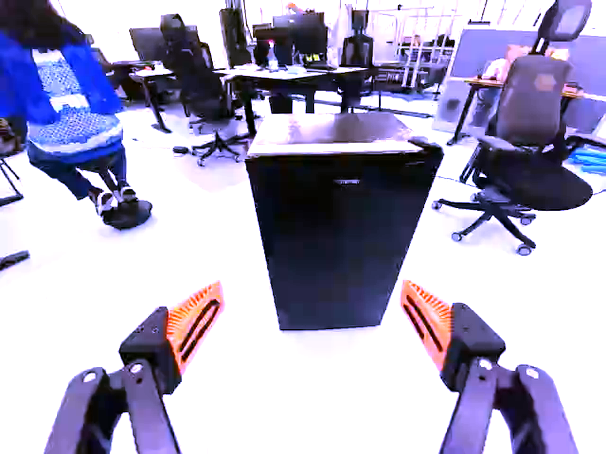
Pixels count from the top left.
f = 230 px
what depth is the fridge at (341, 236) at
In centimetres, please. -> roughly 66.6 cm
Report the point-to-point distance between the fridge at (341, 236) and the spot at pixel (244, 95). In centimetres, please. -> roughly 294.2 cm
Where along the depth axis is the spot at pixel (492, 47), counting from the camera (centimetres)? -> roughly 240.6 cm
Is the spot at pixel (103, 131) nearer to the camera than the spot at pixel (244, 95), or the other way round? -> the spot at pixel (103, 131)
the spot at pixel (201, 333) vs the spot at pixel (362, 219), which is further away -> the spot at pixel (362, 219)
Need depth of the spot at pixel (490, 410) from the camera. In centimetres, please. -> roughly 8.7 cm
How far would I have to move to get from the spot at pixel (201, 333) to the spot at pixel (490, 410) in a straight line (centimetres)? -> roughly 15.6 cm
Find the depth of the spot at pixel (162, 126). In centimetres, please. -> roughly 360.4 cm
